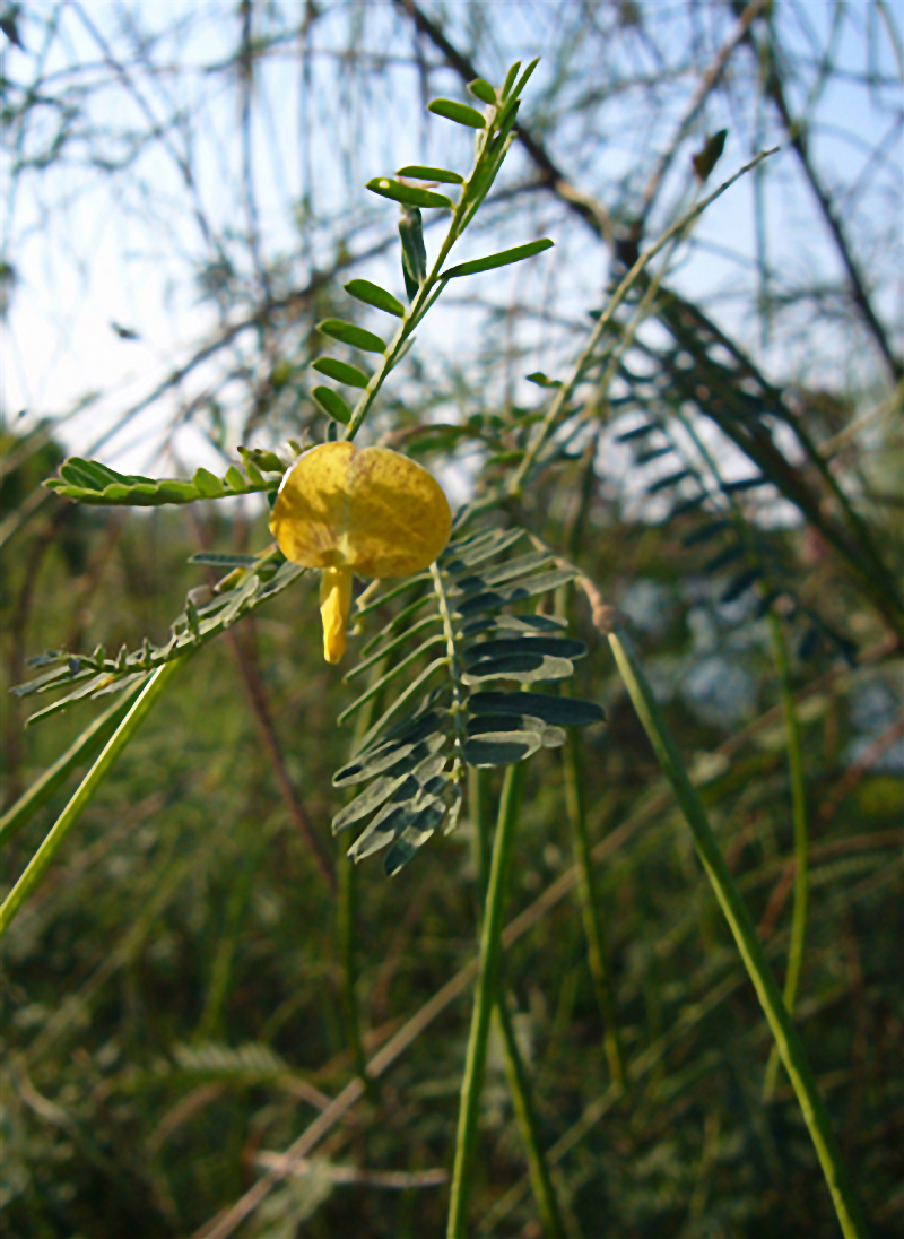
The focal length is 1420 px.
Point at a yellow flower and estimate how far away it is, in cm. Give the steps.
Pixel: (357, 521)
Opposite edges: (324, 656), (403, 457)
Apparent size = √((403 − 324)² + (656 − 457)²) = 214 px
True size ≈ 2.5 cm
Distance from the camera = focal length × true size / apparent size = 1420 × 2.5 / 214 = 16.6 cm
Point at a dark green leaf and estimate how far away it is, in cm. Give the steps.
Pixel: (539, 708)
Opposite edges: (468, 699), (605, 715)
Apparent size = √((605 − 468)² + (715 − 699)²) = 138 px
True size ≈ 1.7 cm
Distance from the camera = focal length × true size / apparent size = 1420 × 1.7 / 138 = 17.5 cm
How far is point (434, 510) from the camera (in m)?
0.164
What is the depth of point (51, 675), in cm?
16.7
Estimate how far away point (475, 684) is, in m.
0.187
